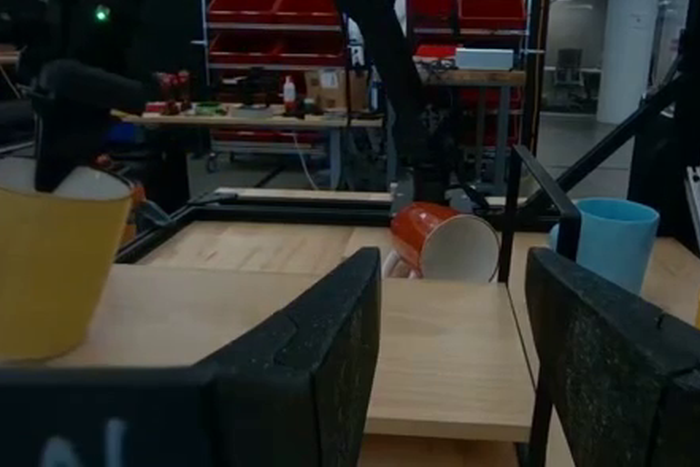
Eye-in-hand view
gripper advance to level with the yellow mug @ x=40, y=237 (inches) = 7.4
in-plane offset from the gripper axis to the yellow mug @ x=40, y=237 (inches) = left by 9.6, down by 3.2
